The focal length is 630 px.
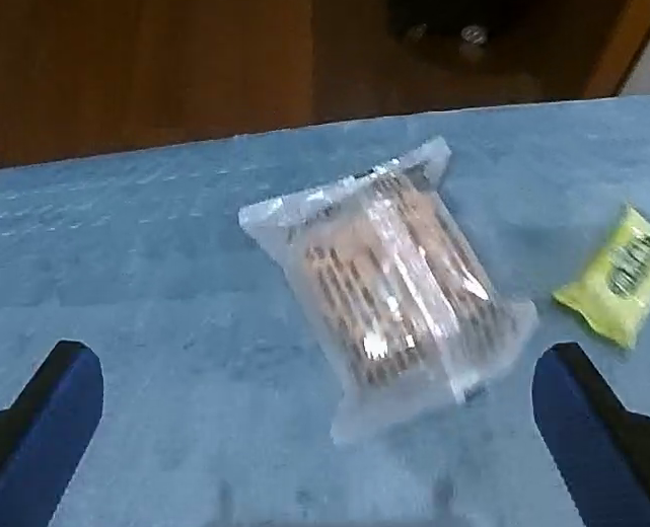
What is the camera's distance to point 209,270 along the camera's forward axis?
12.13 inches

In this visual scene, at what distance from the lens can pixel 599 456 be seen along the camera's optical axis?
3.39 inches

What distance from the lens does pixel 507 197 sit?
31.1cm

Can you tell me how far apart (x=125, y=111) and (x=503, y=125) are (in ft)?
3.070

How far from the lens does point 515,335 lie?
0.273m

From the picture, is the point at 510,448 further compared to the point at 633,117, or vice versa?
the point at 633,117

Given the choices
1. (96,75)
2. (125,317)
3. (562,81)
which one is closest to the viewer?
(125,317)

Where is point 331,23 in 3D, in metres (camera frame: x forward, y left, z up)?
(1.142, -0.013, 0.460)

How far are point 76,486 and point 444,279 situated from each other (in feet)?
0.664

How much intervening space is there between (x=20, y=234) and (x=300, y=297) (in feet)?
0.529

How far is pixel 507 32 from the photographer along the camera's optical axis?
3.630 ft

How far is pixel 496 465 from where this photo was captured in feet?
0.896

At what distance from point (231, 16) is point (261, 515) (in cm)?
108.3

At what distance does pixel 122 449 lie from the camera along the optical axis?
284 millimetres

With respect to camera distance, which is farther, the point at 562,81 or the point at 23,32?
the point at 23,32

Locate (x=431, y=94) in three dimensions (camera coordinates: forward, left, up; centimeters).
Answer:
(109.1, -19.5, 30.3)

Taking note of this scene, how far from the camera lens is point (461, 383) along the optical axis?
0.879 ft
